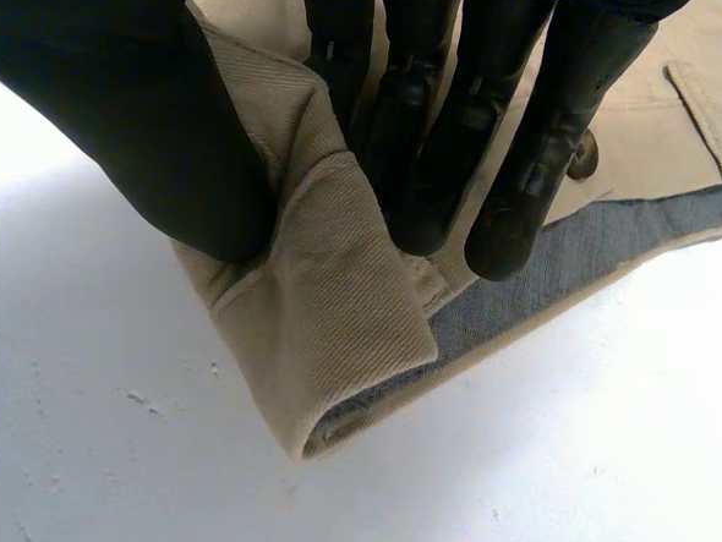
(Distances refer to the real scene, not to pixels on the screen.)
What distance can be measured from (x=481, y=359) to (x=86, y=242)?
11.0cm

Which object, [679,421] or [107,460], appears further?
[679,421]

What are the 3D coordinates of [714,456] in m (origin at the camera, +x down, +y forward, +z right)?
(0.061, 0.161, 0.116)

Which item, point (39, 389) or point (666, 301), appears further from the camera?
point (666, 301)

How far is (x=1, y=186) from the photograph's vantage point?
0.114 m

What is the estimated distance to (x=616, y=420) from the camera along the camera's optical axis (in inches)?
5.96

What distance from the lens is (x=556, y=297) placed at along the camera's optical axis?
15.7 centimetres

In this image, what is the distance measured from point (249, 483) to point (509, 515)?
0.230 ft

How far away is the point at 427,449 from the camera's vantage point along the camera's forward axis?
12.8cm

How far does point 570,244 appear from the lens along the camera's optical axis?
0.545ft

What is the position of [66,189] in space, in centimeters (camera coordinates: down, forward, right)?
(-2.1, 11.8, -7.4)

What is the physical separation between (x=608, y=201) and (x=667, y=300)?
0.043m

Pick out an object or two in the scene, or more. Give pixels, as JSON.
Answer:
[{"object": "tan cloth", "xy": [329, 307]}]

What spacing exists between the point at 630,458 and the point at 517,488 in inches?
1.68

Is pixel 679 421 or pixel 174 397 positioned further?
pixel 679 421

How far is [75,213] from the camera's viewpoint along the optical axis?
11.7cm

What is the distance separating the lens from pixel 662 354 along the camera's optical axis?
0.550ft

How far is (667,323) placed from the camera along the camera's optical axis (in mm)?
174
